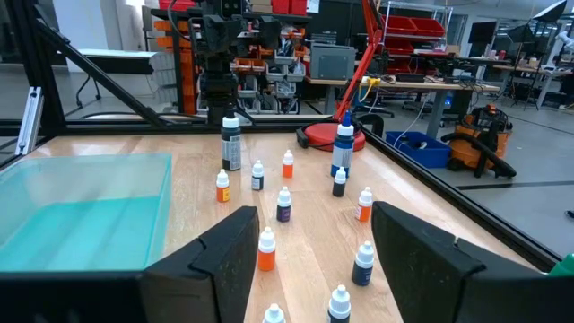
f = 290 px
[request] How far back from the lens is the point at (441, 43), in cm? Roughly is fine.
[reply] approx. 366 centimeters
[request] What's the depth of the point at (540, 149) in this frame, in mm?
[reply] approx. 3471 millimeters
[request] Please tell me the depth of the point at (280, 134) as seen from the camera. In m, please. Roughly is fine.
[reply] approx. 0.75 meters
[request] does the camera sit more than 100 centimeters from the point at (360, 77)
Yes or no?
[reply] no
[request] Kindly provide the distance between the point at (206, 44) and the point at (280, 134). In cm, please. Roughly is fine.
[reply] approx. 31 centimeters
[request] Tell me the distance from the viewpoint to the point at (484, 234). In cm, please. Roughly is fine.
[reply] approx. 39 centimeters
